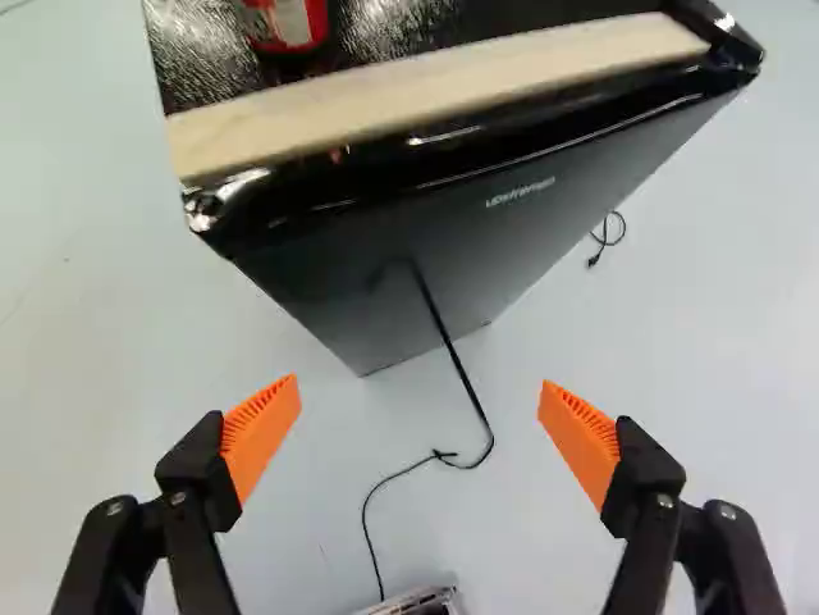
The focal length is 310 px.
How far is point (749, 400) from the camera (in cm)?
103.5
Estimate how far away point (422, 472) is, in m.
0.884
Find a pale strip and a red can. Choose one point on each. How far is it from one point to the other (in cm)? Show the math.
Pale strip: pixel (371, 101), depth ~ 21.2 cm
Red can: pixel (279, 26), depth ~ 21.5 cm
Gap across the image ~ 9.1 cm
Depth gap = 21.5 - 21.2 = 0.3 cm
Straight-line distance = sqrt(gap across the image**2 + depth gap**2) = sqrt(9.1**2 + 0.3**2) = 9.1 cm
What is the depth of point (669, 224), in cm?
121.6
